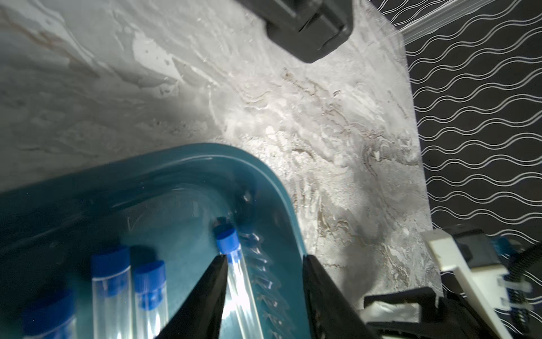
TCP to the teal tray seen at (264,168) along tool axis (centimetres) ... 2.3
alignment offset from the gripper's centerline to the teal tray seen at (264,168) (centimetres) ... 0.1 left / 4.1 up
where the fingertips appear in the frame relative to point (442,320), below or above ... above
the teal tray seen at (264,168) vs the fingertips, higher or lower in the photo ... higher
